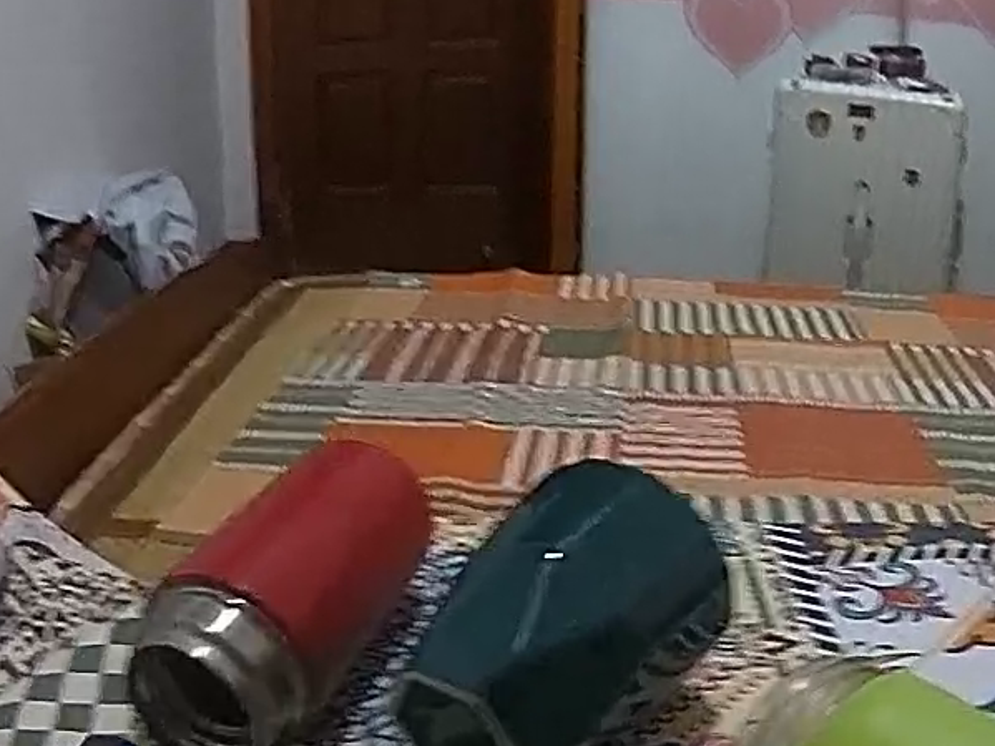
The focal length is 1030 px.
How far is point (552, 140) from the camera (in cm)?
213.3
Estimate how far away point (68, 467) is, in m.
0.806
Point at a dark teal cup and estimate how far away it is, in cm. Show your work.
Position in the image: (593, 593)
Endpoints: (475, 552), (636, 713)
Span in the image = sqrt((636 - 475)**2 + (713 - 552)**2) = 228 px
True span ~ 6.0 cm
Distance from the camera = focal length * true span / span in the image = 1030 * 6.0 / 228 = 27.1 cm
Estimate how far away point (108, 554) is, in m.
0.734
